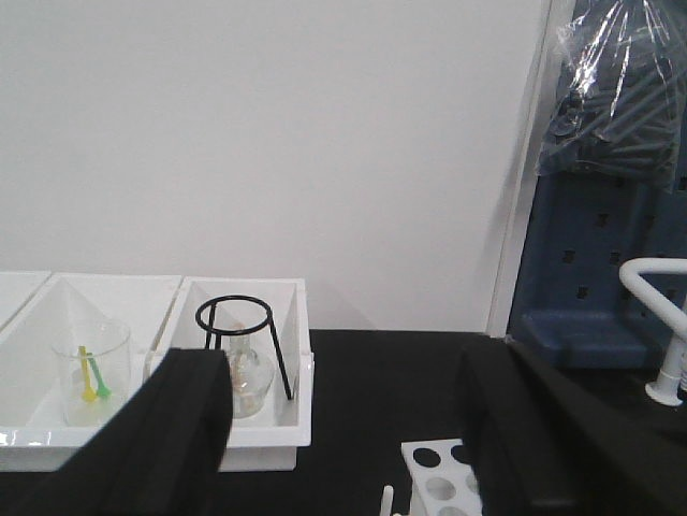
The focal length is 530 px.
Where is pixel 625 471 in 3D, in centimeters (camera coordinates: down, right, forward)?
(2.9, 3.6, 6.9)

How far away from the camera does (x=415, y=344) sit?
790 millimetres

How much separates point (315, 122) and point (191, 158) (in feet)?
0.552

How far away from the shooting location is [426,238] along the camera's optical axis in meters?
0.770

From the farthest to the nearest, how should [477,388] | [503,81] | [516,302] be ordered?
[516,302]
[503,81]
[477,388]

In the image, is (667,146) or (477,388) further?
(667,146)

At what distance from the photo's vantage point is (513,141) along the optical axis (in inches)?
28.62

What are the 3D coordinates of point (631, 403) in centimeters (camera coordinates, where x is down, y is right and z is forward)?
(21.0, 36.9, 69.6)

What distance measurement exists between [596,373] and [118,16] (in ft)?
2.521

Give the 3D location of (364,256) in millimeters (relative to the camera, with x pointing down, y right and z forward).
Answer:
(22, 28, 773)

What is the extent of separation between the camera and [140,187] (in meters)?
0.707

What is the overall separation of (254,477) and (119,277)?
0.311 m

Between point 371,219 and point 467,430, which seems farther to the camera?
point 371,219

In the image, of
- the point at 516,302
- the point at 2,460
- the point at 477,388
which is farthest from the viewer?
the point at 516,302

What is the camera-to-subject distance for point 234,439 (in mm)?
502

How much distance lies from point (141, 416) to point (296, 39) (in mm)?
631

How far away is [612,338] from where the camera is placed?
753mm

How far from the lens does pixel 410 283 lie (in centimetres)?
79.6

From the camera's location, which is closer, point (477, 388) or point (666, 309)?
point (477, 388)

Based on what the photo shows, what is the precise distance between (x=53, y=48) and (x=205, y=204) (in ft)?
0.830

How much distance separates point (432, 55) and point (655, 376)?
21.10 inches

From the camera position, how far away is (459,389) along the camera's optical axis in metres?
0.110

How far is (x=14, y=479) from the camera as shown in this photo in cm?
51.6
